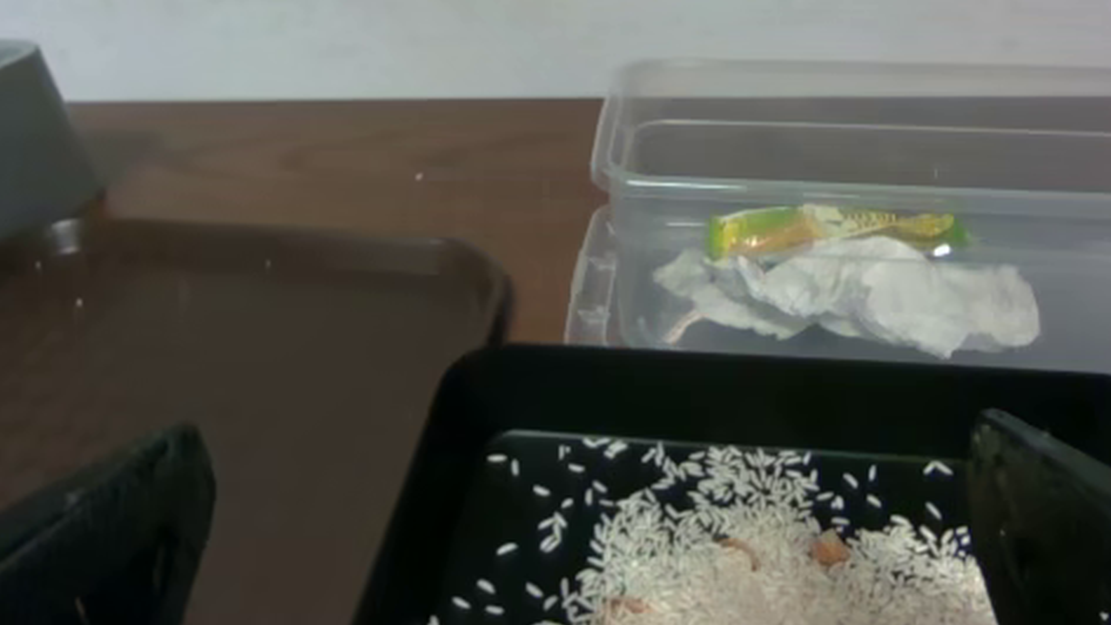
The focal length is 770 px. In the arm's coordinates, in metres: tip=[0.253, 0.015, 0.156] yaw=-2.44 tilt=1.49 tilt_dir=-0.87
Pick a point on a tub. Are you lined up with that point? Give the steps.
Tub: at (954, 233)
Spot straight below the gripper: below the picture
Offset right in the picture ~ 0.185 m
Offset up in the picture ~ 0.260 m
Picture right, in the arm's axes = (cos(yaw), sin(yaw)) = (cos(-2.44), sin(-2.44)) = (-0.764, -0.645)
Picture up, in the arm's axes = (-sin(yaw), cos(yaw)) = (0.645, -0.764)
Move = offset right * picture right + offset up * picture up = 0.185 * (-0.764, -0.645) + 0.260 * (0.645, -0.764) = (0.026, -0.318) m
New position = tip + move = (0.253, 0.015) + (0.026, -0.318) = (0.279, -0.303) m
Length of the move = sqrt(0.026**2 + (-0.318)**2) = 0.319 m
Lined up (within 0.02 m)? 0.319 >= 0.02, so no
